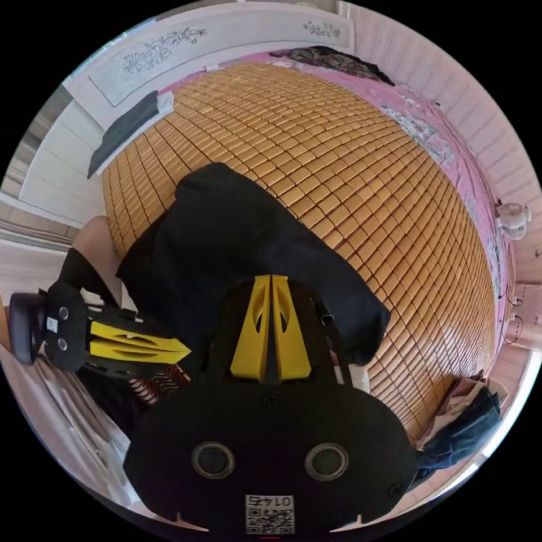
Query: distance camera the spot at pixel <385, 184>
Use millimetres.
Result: 230 mm.
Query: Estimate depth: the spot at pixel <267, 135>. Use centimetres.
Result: 24 cm.
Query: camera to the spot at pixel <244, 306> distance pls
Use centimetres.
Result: 9 cm.
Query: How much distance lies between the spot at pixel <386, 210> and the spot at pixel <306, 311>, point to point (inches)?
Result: 11 in.
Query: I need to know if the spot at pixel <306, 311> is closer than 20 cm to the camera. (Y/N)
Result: Y.
